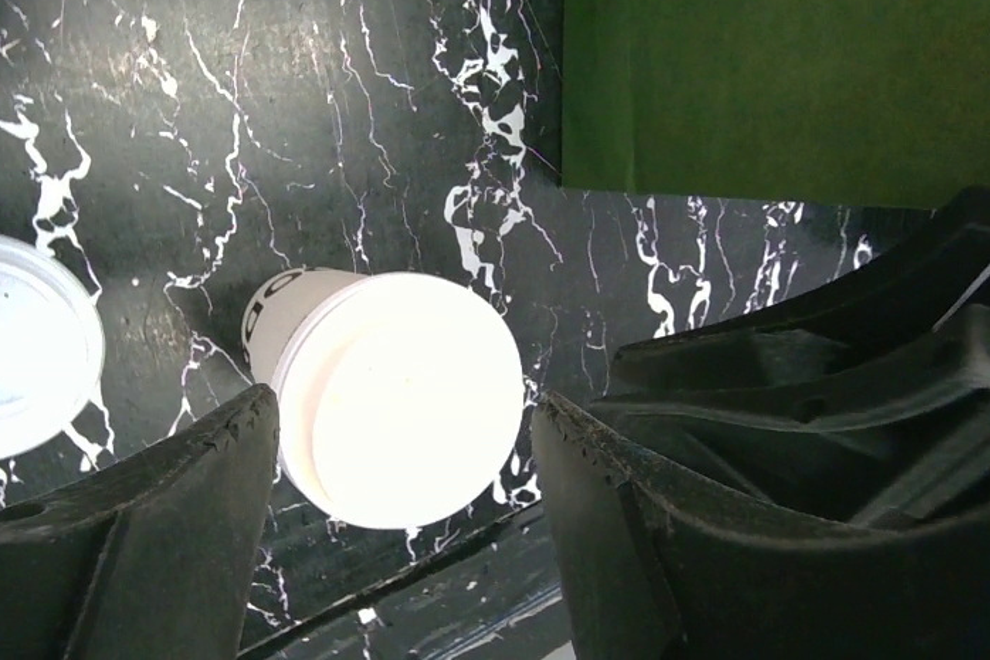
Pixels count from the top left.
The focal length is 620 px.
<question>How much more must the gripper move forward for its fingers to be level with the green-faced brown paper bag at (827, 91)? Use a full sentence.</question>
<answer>Looking down the gripper's axis, the fingertips are behind the green-faced brown paper bag at (827, 91) by 0.12 meters.</answer>
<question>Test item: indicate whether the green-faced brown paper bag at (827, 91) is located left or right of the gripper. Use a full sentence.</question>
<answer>To line up with the green-faced brown paper bag at (827, 91), the gripper must shift right.</answer>
